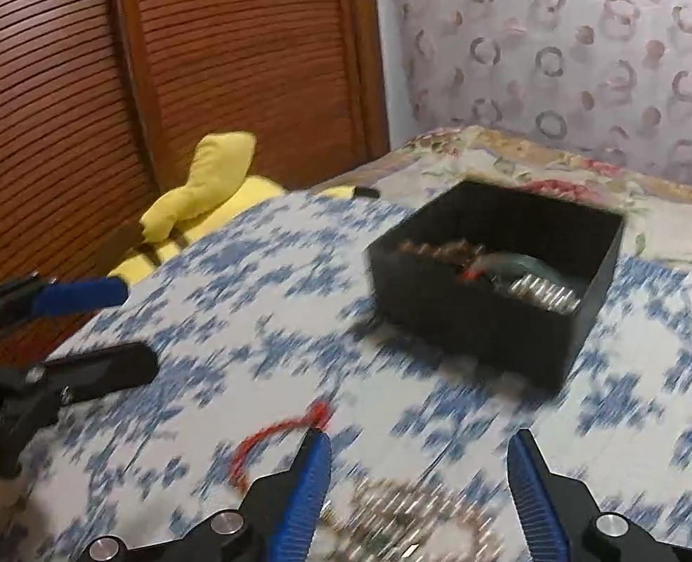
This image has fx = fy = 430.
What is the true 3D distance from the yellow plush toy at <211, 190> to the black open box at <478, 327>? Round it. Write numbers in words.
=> Fifty-eight centimetres
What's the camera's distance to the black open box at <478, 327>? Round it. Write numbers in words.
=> Twenty-two centimetres
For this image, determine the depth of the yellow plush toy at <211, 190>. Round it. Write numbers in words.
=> Sixty-nine centimetres
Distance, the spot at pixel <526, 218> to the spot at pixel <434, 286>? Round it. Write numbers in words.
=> Twelve centimetres
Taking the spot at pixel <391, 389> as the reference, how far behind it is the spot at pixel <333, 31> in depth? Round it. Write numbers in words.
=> Ninety-two centimetres
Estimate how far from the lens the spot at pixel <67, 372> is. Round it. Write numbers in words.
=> Thirteen centimetres
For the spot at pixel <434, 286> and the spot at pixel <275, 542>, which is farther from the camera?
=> The spot at pixel <434, 286>
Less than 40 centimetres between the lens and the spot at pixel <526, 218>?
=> Yes
